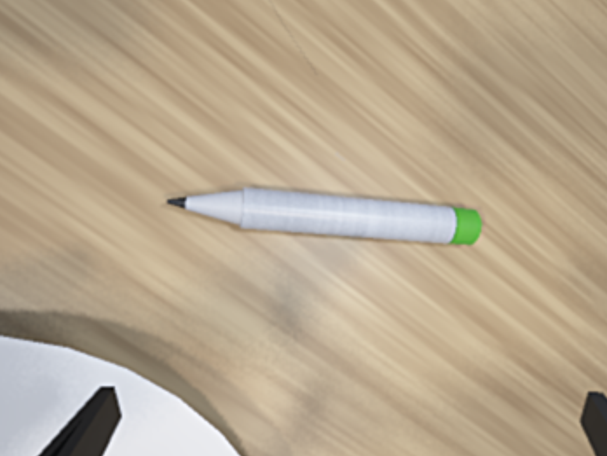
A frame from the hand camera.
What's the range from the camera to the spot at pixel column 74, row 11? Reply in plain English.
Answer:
Around 188 millimetres.
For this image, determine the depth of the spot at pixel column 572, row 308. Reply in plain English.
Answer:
I'd estimate 214 millimetres.
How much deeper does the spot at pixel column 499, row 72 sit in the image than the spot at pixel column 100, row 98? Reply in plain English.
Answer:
31 millimetres.
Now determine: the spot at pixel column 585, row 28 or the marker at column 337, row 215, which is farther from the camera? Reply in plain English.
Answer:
The spot at pixel column 585, row 28 is deeper.
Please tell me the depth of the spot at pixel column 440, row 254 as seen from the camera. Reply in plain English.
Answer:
205 millimetres, roughly.
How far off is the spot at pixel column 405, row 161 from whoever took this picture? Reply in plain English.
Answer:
Maybe 206 millimetres.
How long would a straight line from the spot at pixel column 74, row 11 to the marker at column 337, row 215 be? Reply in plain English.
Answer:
The distance is about 109 millimetres.
